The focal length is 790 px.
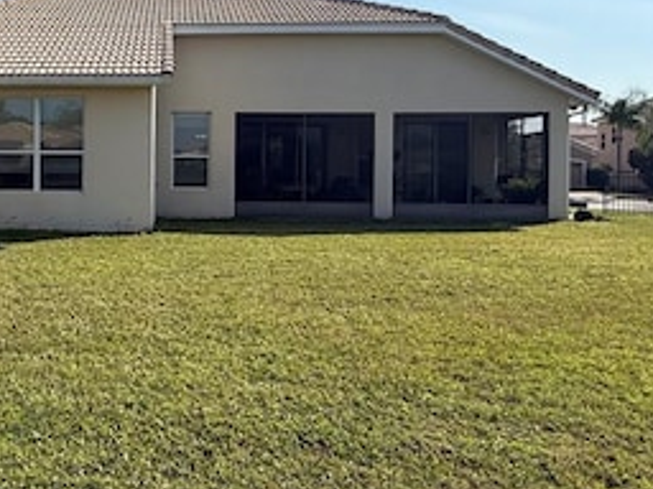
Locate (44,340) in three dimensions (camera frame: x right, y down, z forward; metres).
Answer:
(-2.58, 0.90, 7.01)

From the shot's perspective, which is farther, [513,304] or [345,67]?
[345,67]

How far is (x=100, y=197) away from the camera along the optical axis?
14.9 meters

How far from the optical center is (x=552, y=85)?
20.5 meters

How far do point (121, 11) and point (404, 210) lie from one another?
29.9ft

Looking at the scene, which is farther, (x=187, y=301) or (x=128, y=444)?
(x=187, y=301)

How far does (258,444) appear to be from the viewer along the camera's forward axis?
16.8 feet

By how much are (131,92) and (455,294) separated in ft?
25.5

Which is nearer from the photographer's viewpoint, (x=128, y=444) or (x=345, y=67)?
(x=128, y=444)

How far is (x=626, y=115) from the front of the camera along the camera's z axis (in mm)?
47197

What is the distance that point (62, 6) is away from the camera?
20.1 meters

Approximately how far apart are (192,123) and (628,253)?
9.45 m

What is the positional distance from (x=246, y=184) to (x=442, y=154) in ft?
19.2

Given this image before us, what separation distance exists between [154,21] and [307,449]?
15.7 m

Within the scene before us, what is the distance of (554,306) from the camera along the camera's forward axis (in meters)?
9.93

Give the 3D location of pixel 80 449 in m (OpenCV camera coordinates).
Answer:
(-1.50, 1.26, 4.76)

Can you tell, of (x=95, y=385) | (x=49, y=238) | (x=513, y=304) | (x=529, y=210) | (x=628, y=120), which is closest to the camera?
(x=95, y=385)

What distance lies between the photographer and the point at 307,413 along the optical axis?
18.7 ft

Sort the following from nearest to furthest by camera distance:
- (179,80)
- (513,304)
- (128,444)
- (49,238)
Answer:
(128,444) < (513,304) < (49,238) < (179,80)

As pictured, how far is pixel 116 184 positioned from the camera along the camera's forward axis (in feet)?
49.2

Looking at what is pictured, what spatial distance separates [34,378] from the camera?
19.5ft

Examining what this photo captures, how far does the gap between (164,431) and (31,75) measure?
35.7ft

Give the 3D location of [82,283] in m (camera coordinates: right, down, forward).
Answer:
(-3.04, 0.52, 9.59)
